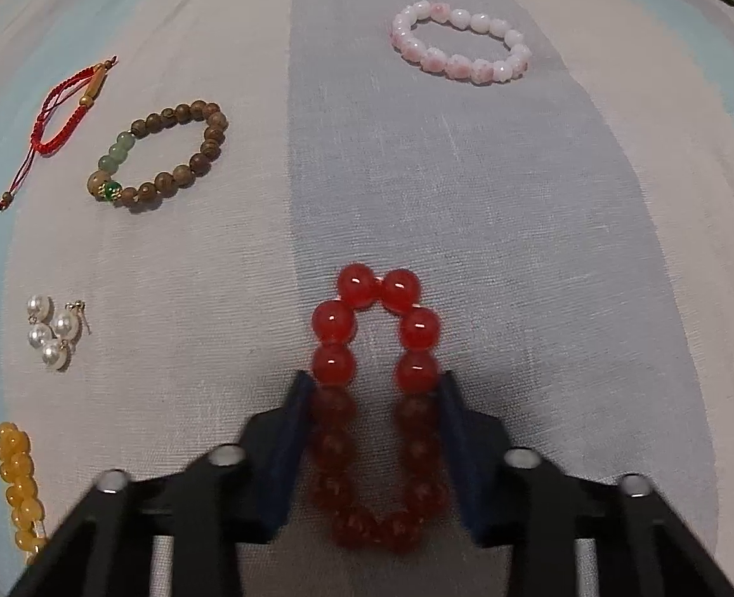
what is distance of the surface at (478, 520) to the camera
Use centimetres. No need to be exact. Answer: 6 cm
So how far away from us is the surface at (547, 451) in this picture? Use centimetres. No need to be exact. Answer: 11 cm
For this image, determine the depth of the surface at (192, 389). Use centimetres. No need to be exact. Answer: 11 cm
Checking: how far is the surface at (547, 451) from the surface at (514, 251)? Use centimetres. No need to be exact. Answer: 7 cm
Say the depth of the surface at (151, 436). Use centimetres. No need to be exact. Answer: 11 cm
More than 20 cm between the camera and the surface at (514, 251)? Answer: no
